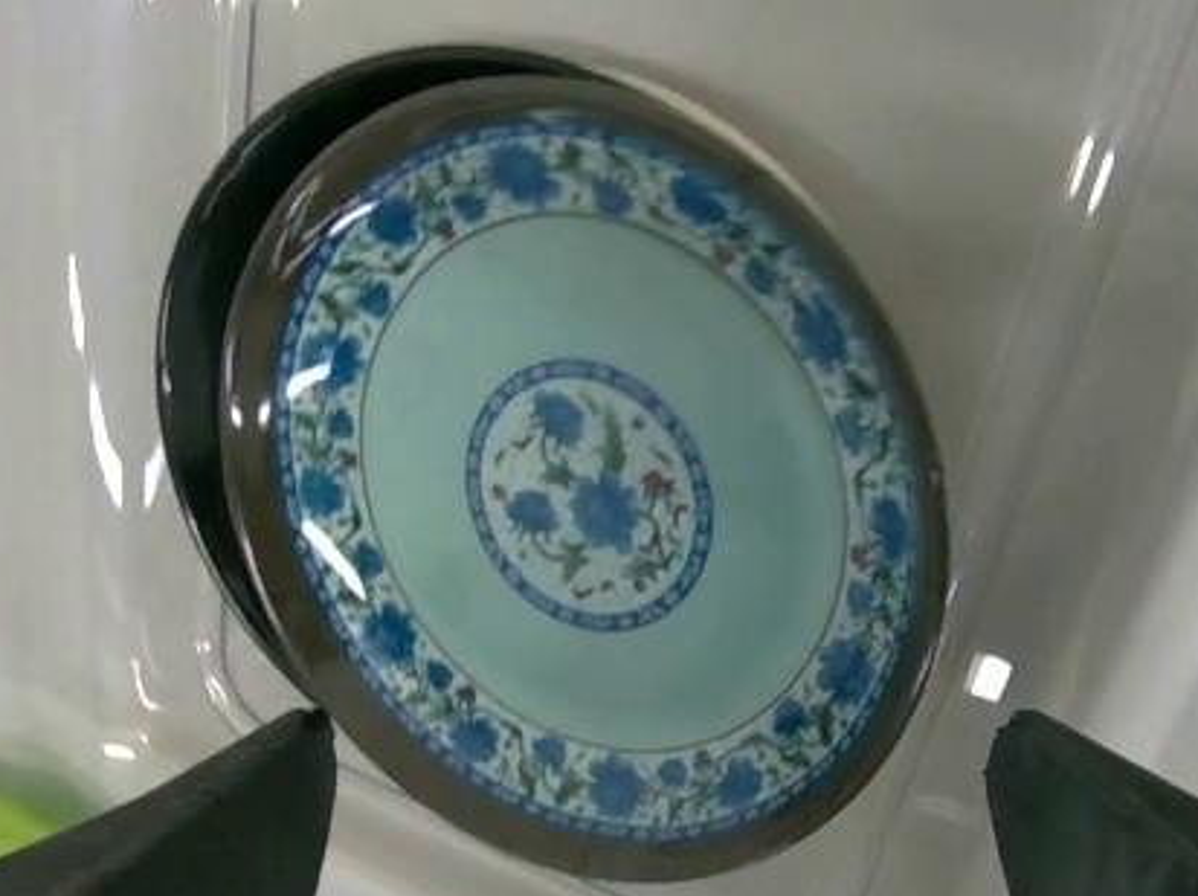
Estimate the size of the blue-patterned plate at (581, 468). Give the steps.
Real size ≈ 15.6 cm
Edges: (418, 97), (745, 859)
Size in pixels = √((745 − 418)² + (859 − 97)²) = 829 px
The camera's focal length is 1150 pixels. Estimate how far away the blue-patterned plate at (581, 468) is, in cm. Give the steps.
Distance from the camera = focal length × real size / size in pixels = 1150 × 15.6 / 829 = 21.6 cm
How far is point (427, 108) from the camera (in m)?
0.201
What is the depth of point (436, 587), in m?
0.243
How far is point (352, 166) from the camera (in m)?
0.211
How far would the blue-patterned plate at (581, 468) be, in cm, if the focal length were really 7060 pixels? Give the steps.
Distance from the camera = focal length × real size / size in pixels = 7060 × 15.6 / 829 = 132.9 cm
